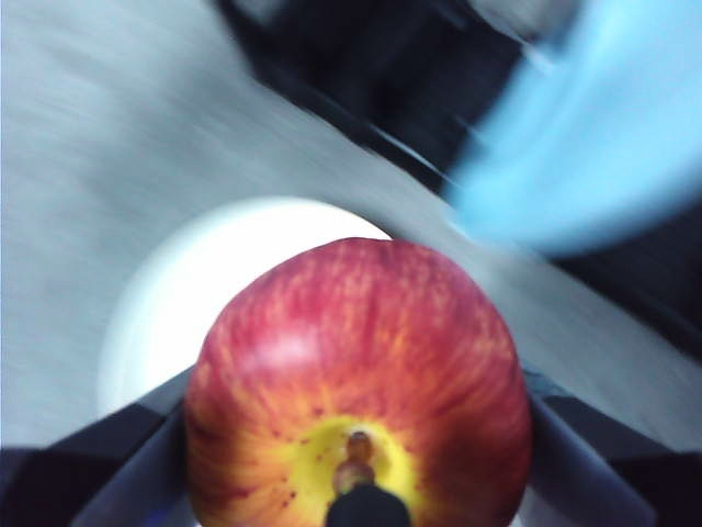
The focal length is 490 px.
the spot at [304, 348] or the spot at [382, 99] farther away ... The spot at [382, 99].
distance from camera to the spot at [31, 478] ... 68 millimetres.
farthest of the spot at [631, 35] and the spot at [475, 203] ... The spot at [475, 203].
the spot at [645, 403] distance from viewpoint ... 269 millimetres.
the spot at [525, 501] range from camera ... 136 millimetres.
